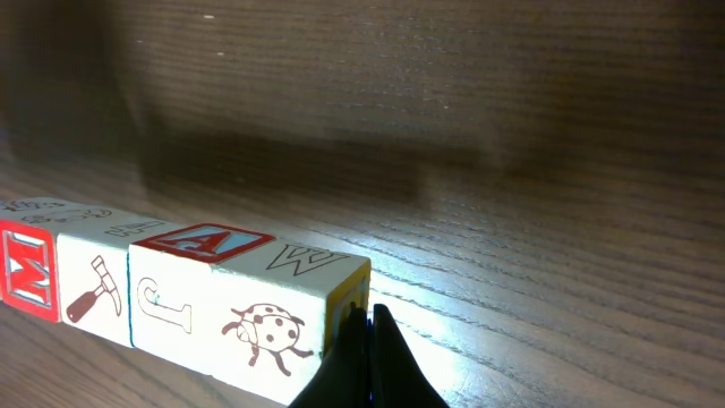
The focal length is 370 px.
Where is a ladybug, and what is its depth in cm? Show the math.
Position in the image: (267, 328)
Edges: (235, 321), (306, 357)
Apparent span = √((306 - 235)² + (357 - 321)²) = 80 px
Physical span ≈ 2.0 cm
Distance = focal length · physical span / apparent span = 370 · 2.0 / 80 = 9.2 cm
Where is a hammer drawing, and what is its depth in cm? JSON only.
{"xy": [79, 307], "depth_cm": 11.0}
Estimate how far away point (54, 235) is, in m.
0.113
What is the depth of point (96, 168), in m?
0.204
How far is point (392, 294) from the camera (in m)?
0.156
